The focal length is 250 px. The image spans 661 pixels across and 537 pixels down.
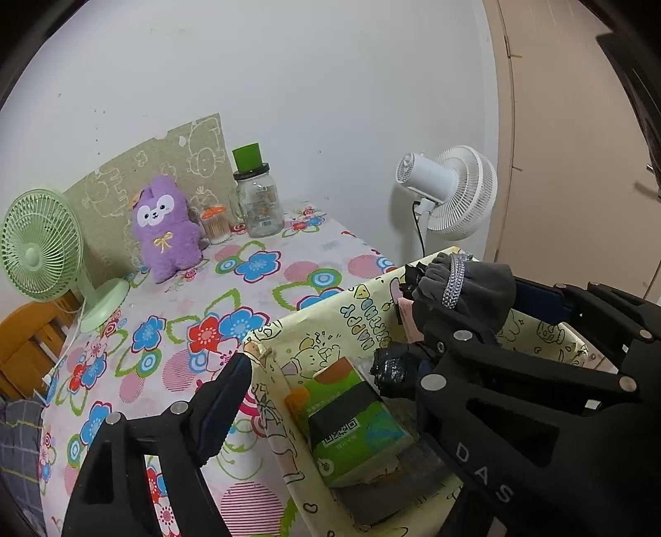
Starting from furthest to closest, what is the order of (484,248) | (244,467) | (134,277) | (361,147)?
(484,248) > (361,147) > (134,277) > (244,467)

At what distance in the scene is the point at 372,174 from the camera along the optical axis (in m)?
0.689

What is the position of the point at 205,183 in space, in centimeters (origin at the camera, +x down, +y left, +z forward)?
(-24.6, 29.7, 50.3)

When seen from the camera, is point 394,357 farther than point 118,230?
No

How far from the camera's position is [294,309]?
1.054 feet

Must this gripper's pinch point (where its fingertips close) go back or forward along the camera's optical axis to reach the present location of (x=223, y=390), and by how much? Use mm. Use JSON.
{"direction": "back", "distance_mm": 49}

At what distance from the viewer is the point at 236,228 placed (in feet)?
1.846

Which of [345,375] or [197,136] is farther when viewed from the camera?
[197,136]

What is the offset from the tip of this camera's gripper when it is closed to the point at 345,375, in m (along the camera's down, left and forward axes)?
(0.021, -0.008, 0.026)

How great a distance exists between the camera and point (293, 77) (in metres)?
0.443

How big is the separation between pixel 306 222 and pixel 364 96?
0.409m

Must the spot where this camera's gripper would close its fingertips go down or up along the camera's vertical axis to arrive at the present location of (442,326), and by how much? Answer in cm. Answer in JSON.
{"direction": "up", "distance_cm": 1.9}

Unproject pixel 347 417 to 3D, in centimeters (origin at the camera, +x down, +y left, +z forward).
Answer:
(7.3, -0.8, 13.2)

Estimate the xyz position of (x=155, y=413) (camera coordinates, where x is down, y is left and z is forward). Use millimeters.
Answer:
(143, 205, 213)

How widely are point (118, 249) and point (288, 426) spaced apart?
24.92 inches

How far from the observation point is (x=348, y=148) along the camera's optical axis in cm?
61.5

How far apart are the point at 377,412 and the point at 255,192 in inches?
17.11

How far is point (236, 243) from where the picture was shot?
1.639 feet

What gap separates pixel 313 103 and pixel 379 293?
0.565 meters

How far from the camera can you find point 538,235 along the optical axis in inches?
31.13

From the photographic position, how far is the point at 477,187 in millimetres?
515

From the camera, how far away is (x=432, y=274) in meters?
0.123

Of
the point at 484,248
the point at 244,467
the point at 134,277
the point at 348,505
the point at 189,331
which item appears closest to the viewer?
the point at 348,505

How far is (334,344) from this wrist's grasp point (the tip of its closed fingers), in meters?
0.062

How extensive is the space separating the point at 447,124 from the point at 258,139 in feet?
2.111

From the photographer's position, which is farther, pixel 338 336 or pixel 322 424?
pixel 338 336

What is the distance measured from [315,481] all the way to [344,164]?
0.691 m
